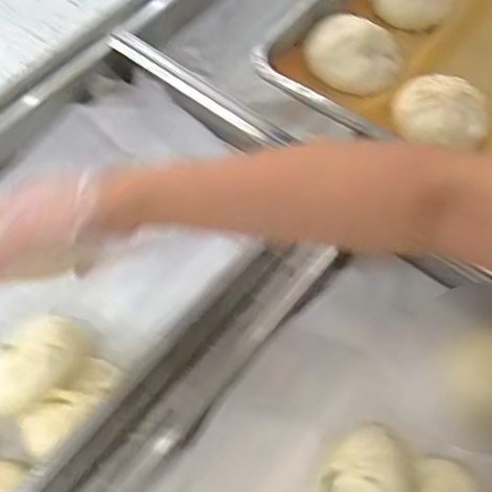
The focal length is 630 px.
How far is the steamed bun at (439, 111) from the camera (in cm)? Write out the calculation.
Opposite edges: (390, 111), (488, 111)
True size ≈ 9.1 cm
Size in the image = 488 − 390 = 98 px
Distance = focal length × true size / size in the image = 630 × 9.1 / 98 = 58.5 cm
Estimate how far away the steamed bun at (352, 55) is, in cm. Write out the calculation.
Opposite edges: (303, 55), (402, 55)
True size ≈ 9.9 cm
Size in the image = 402 − 303 = 99 px
Distance = focal length × true size / size in the image = 630 × 9.9 / 99 = 63.0 cm
